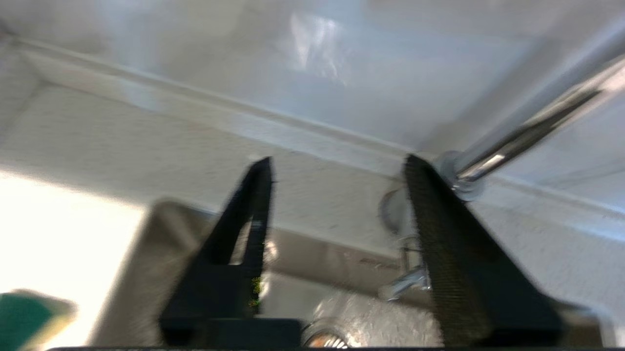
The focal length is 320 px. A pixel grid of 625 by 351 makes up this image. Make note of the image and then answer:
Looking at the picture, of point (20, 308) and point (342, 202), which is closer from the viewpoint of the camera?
point (20, 308)

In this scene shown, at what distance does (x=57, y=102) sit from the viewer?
1.151 feet

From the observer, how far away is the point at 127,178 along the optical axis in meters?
0.324

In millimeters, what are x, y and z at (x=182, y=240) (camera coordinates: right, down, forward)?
(-132, 59, 321)

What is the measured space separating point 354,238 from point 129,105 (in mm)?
302

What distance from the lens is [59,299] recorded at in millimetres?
263

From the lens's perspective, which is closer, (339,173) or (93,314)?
(93,314)

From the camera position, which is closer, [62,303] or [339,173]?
[62,303]

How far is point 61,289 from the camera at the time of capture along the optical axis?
26.6 cm

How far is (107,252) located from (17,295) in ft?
0.219

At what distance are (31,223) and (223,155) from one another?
0.606 feet

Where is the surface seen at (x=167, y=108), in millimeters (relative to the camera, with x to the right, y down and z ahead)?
(-168, -84, 365)

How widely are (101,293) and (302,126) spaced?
0.252 m

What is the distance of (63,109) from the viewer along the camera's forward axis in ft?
1.140

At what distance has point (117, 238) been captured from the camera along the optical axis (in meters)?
0.295

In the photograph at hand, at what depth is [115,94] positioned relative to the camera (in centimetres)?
36.2

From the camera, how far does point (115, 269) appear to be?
0.283 m

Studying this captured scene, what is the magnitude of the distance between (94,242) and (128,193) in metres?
0.054

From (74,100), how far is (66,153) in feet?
0.240

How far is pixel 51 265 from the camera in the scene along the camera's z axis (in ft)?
0.897

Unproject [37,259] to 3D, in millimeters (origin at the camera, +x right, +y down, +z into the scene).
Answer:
(-238, 67, 273)
